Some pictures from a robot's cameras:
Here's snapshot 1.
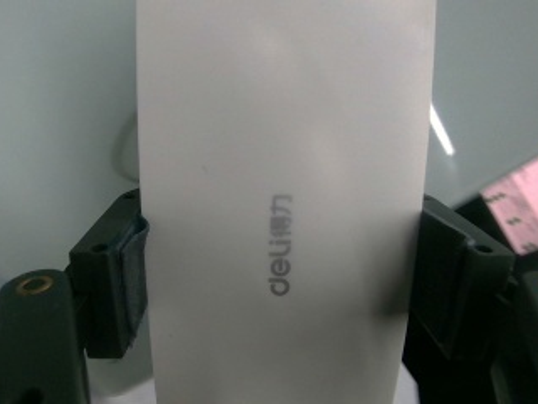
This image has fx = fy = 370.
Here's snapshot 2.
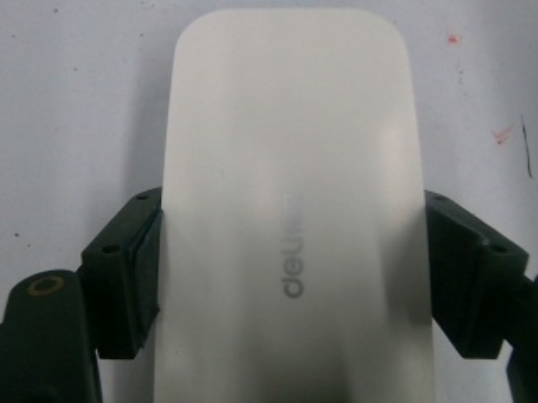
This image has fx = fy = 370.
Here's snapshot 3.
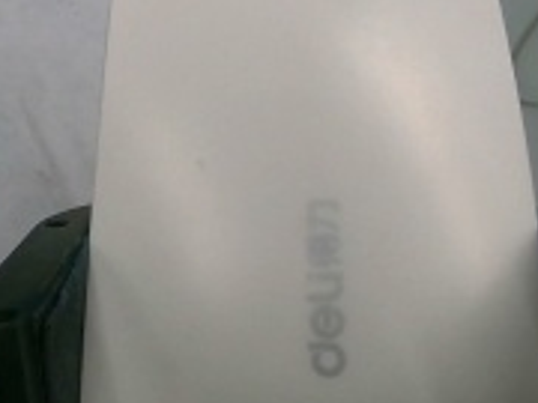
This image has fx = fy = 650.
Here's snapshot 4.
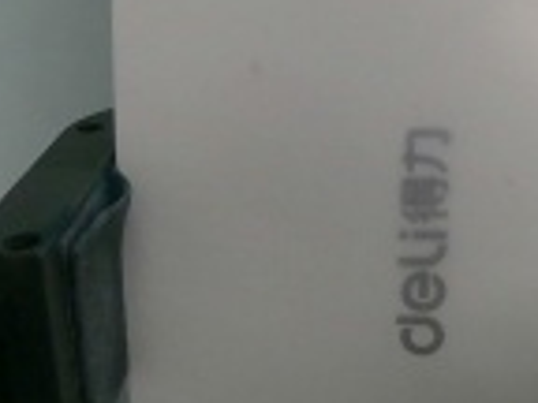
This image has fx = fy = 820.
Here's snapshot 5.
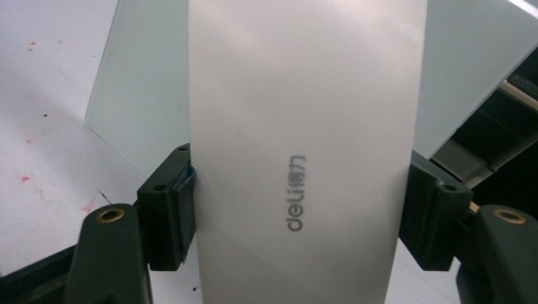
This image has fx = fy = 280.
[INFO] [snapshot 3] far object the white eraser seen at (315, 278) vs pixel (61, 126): pixel (61, 126)
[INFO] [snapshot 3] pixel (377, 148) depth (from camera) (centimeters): 9.0
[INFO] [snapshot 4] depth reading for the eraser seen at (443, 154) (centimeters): 8.2
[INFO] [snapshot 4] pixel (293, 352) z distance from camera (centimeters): 8.9
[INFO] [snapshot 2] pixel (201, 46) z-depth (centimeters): 8.3
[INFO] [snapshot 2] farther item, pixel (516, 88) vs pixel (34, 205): pixel (516, 88)
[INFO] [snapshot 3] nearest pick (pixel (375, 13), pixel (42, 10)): pixel (375, 13)
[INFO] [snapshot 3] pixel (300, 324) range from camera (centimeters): 8.2
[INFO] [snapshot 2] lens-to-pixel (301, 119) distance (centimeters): 8.2
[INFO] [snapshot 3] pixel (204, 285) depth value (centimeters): 8.3
